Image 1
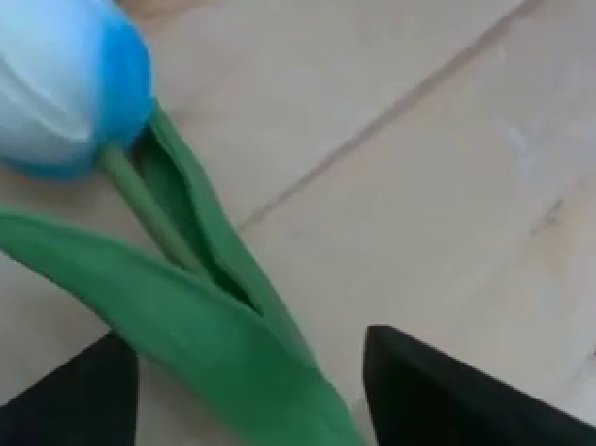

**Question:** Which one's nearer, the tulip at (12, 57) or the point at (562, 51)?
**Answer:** tulip at (12, 57)

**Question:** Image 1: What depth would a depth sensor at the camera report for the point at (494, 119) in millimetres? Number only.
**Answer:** 165

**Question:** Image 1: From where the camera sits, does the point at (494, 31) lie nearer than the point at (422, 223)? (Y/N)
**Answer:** N

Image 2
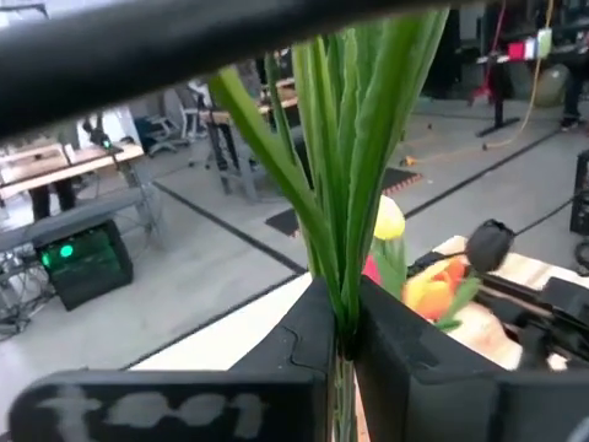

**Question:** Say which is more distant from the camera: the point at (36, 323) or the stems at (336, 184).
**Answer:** point at (36, 323)

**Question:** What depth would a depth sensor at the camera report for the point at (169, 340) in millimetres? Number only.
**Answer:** 2208

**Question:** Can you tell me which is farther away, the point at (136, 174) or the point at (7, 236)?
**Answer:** point at (136, 174)

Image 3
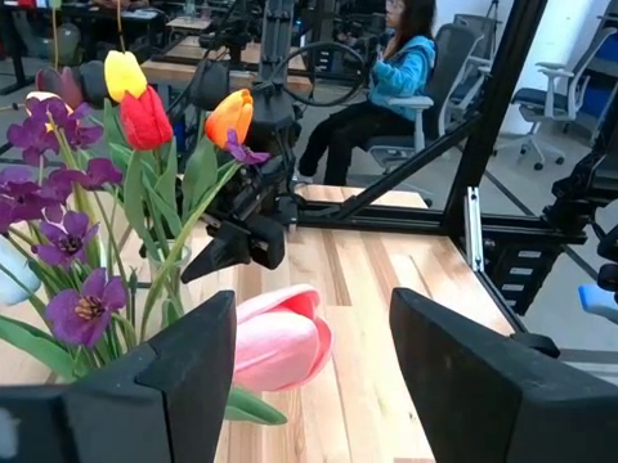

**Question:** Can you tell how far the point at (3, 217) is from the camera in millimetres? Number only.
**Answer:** 195

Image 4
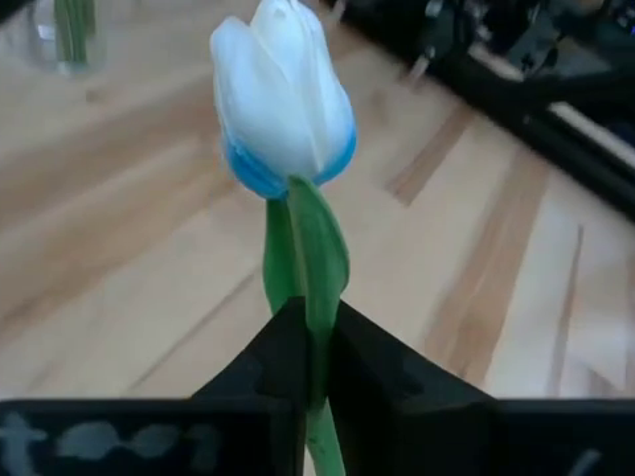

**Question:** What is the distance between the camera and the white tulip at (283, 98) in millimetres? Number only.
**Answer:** 89

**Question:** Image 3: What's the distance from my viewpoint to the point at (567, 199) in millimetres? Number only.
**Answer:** 872

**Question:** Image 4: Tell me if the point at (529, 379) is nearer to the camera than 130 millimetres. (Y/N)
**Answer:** N

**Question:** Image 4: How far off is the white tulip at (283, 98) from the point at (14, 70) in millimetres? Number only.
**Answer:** 243

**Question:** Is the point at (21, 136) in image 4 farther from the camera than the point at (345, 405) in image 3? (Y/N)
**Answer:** N

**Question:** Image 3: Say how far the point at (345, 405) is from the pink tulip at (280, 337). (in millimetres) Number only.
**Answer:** 377

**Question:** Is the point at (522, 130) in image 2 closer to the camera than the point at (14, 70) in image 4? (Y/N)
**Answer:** N

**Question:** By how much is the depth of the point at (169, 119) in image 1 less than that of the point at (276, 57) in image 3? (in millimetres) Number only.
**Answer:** 440

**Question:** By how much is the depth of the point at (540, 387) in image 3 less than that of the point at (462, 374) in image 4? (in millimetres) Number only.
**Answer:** 181

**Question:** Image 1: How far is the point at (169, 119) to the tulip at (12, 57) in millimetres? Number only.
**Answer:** 45

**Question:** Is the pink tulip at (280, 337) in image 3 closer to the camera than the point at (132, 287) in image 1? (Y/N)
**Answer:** N

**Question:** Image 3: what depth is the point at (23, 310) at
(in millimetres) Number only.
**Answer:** 335

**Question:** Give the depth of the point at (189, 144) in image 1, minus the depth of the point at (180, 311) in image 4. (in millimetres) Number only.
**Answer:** -65

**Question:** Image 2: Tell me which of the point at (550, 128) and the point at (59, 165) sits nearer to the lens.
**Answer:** point at (59, 165)

